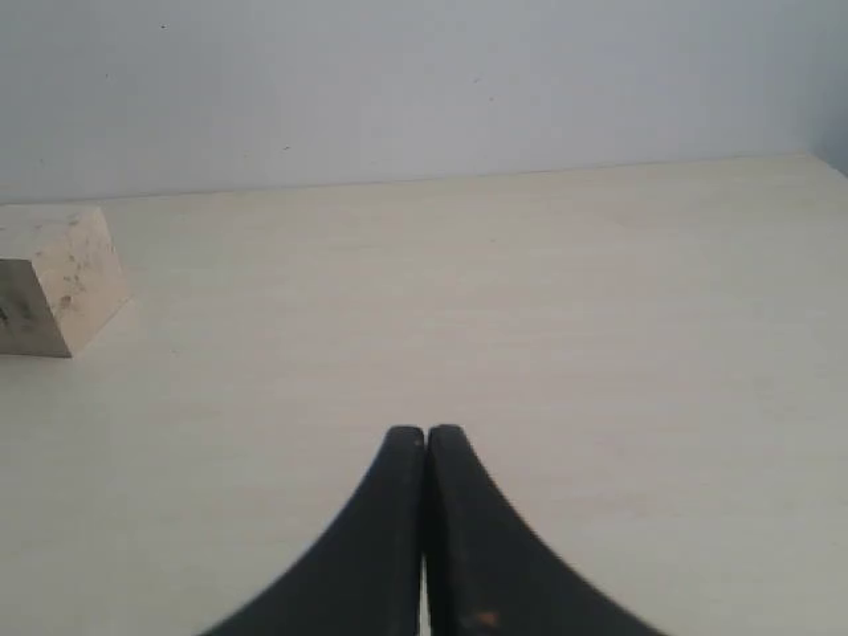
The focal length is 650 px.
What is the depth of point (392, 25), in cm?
58.9
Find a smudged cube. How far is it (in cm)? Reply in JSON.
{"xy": [57, 281], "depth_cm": 43.4}
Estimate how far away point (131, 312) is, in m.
0.495
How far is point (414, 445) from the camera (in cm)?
10.6
